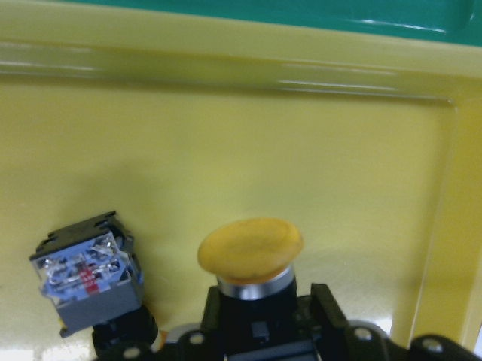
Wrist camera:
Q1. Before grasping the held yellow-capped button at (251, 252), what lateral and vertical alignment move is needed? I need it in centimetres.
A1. left: 0.8 centimeters; up: 2.9 centimeters

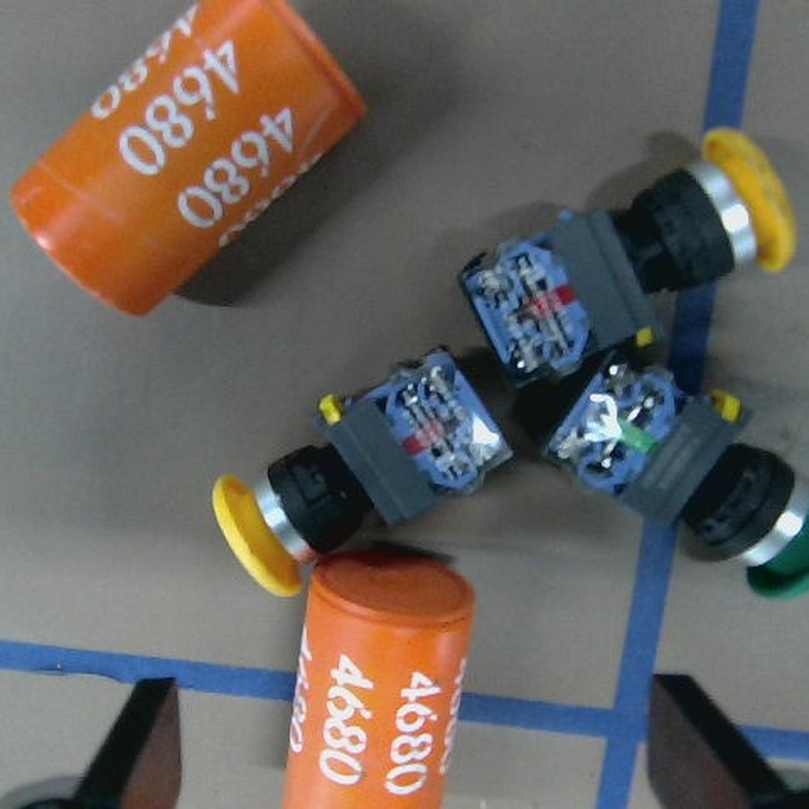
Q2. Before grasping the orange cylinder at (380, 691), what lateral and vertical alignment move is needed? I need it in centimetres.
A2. left: 0.7 centimeters; down: 1.8 centimeters

